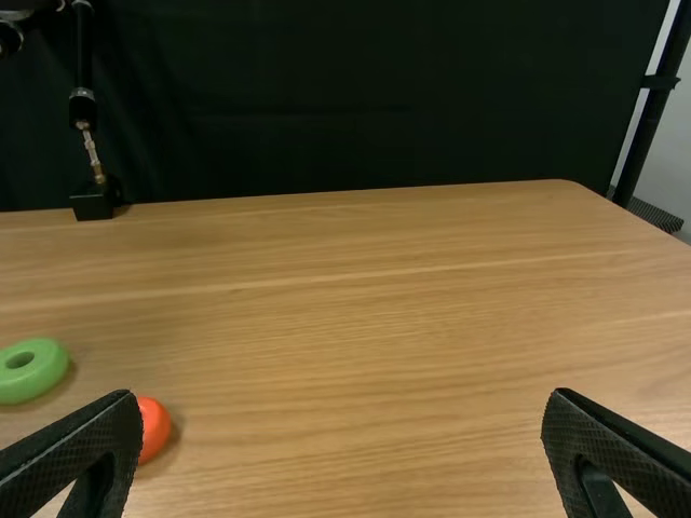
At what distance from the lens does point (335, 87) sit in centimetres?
65.2

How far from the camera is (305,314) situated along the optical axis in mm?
373

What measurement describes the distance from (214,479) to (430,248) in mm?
322

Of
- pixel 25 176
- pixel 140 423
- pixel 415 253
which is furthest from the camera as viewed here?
pixel 25 176

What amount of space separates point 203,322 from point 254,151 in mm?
396

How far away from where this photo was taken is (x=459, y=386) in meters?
0.30

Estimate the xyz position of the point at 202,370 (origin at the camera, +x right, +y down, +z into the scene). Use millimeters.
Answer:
(-103, 83, 316)

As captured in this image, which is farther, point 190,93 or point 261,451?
point 190,93

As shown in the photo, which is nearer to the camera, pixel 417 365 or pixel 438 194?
pixel 417 365

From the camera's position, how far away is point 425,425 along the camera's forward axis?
271mm

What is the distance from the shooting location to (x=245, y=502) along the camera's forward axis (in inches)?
9.06

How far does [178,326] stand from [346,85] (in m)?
0.47

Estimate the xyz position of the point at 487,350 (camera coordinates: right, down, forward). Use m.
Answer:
(0.118, 0.071, 0.331)

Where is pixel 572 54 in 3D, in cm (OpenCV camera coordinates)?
(37.9, -33.5, 67.1)

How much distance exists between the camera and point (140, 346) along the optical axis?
33.8 cm

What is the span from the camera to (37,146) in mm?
628

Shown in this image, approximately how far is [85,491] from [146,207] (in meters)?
0.56

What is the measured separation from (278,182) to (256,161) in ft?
0.17

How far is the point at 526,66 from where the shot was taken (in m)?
0.67

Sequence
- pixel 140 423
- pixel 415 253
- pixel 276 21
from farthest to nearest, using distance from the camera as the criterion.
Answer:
pixel 276 21 → pixel 415 253 → pixel 140 423

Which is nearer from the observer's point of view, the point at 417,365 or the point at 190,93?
the point at 417,365

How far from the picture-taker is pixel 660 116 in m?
0.76

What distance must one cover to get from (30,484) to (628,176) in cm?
99.1
